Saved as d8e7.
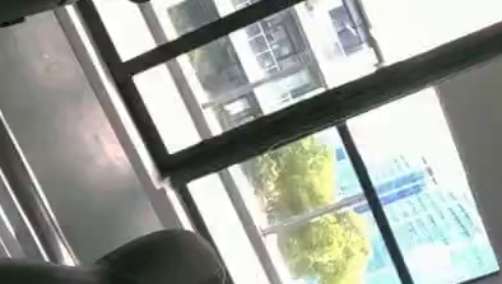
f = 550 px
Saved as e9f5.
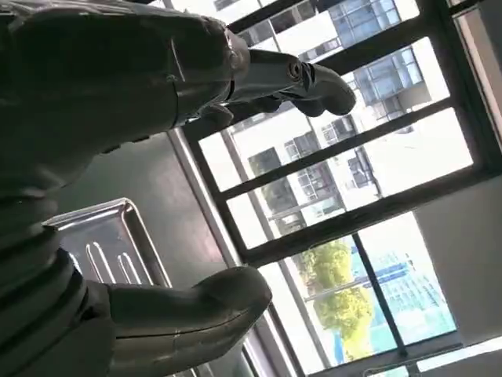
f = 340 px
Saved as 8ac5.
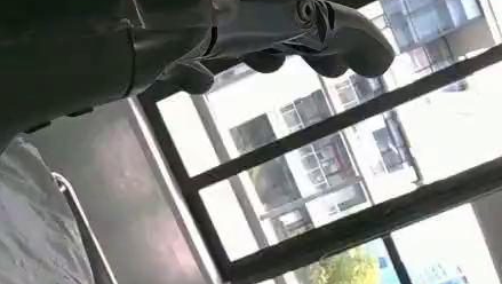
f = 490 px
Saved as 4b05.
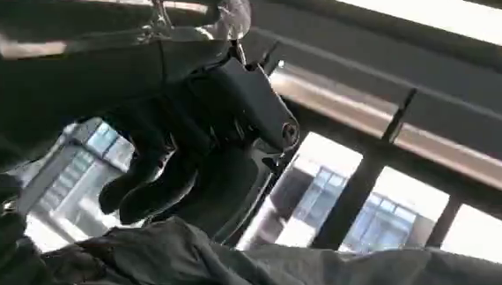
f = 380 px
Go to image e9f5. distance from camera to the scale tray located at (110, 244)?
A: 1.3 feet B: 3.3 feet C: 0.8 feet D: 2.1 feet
A
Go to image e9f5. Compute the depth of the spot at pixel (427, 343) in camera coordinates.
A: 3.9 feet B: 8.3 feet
B
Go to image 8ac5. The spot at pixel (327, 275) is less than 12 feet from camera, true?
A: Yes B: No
A
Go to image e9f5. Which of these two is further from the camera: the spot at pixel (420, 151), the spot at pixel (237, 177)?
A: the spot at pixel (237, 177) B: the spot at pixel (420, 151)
A
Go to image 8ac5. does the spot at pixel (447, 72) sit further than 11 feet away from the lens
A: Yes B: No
B
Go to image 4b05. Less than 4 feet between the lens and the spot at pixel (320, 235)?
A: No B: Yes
A
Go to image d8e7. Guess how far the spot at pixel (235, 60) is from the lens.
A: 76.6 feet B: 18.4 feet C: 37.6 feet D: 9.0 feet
D
